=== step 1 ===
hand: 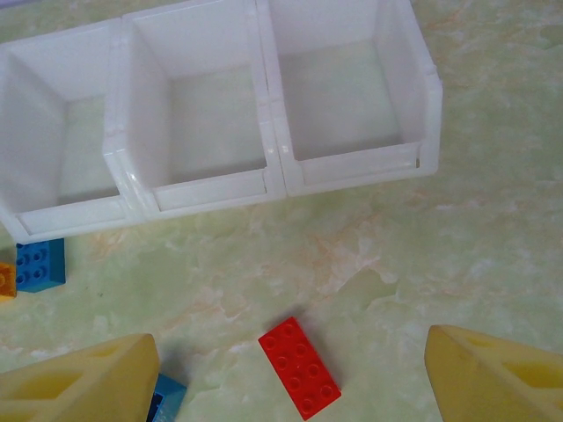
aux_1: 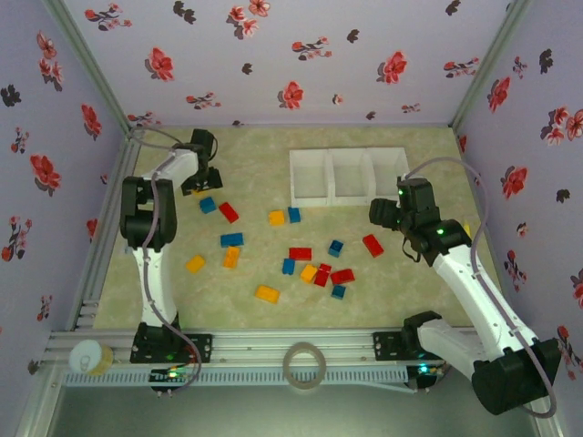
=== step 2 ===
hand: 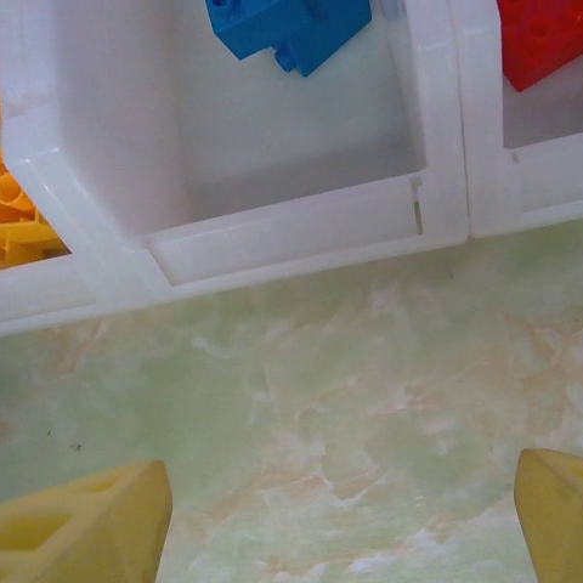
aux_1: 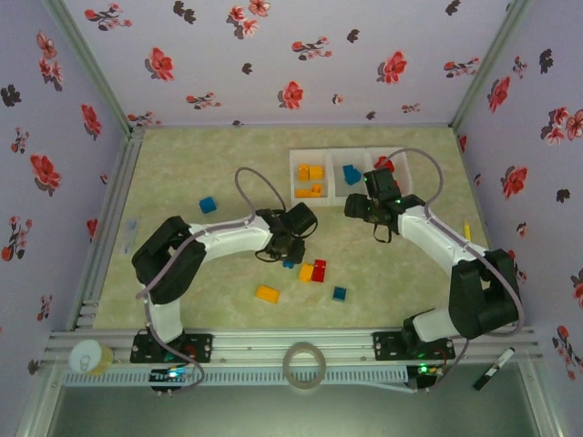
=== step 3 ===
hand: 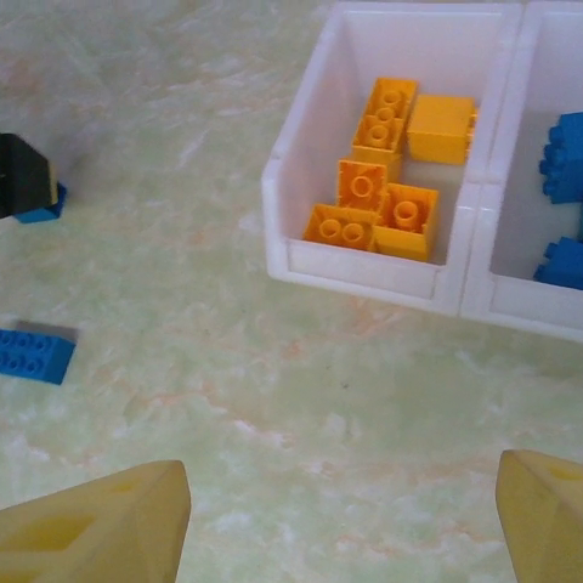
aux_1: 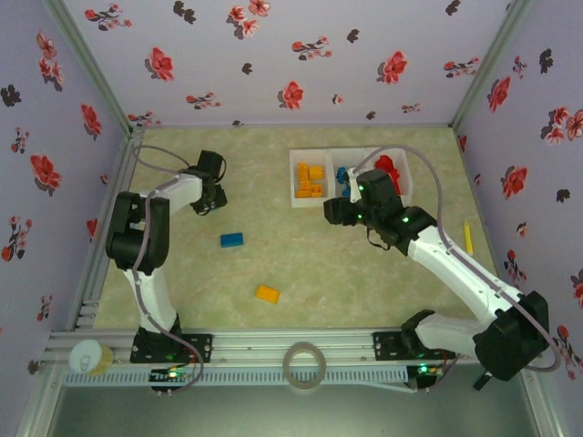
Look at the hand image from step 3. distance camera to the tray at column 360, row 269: 10.9 in.
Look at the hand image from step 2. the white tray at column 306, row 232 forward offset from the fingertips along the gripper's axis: 3.2 in.
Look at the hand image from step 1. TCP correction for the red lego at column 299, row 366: Right: 0.4 in; down: 5.2 in.
